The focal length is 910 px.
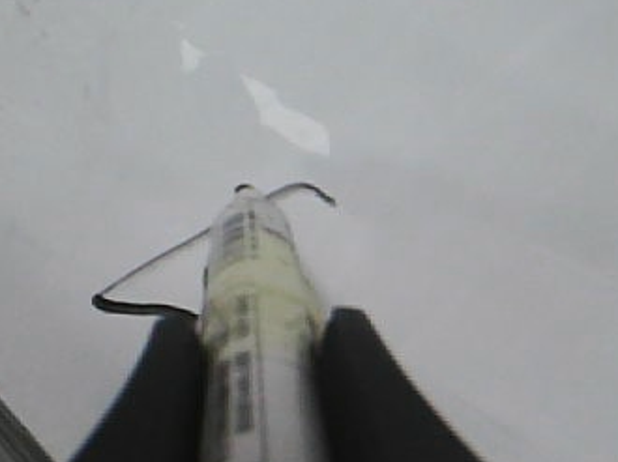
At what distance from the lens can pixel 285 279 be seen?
4.59 inches

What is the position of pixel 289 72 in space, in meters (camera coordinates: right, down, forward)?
(-0.005, -0.040, 0.227)

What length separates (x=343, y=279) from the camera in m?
0.220

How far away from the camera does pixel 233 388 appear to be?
0.097m

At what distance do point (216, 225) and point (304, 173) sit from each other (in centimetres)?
2.6

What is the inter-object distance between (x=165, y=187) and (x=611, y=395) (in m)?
0.121

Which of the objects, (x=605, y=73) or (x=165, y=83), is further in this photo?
(x=165, y=83)

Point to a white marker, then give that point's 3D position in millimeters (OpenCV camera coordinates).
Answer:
(255,345), at (-6, 12, 103)

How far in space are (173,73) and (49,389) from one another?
0.096 metres

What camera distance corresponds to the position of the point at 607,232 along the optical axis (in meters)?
0.190

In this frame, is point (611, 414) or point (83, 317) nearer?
point (611, 414)

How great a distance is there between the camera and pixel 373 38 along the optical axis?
21.5 centimetres

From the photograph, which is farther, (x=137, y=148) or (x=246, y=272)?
(x=137, y=148)

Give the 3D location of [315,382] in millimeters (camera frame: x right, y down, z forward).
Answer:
(1, 16, 99)

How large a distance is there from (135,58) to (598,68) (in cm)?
12.6

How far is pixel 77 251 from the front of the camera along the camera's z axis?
0.857 ft

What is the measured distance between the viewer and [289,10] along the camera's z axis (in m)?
0.227

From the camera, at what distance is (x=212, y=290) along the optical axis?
116 millimetres
